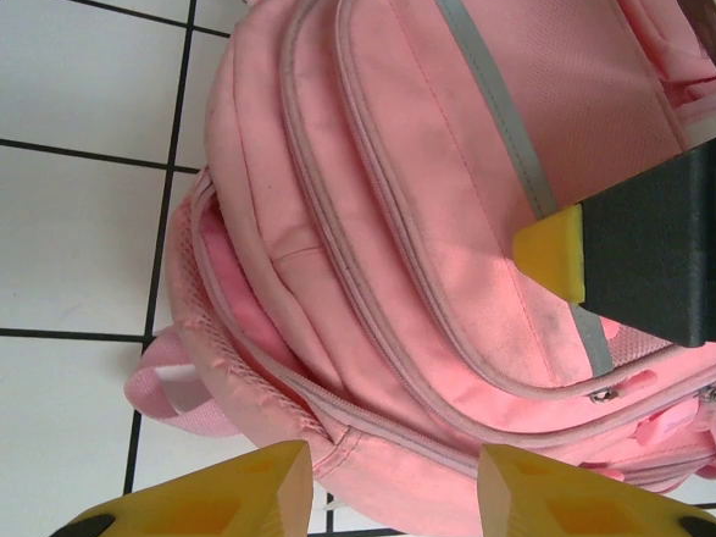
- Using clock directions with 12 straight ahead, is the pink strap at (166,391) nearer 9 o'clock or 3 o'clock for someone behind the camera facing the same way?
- 9 o'clock
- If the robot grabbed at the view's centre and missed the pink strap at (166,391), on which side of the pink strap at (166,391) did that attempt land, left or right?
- right
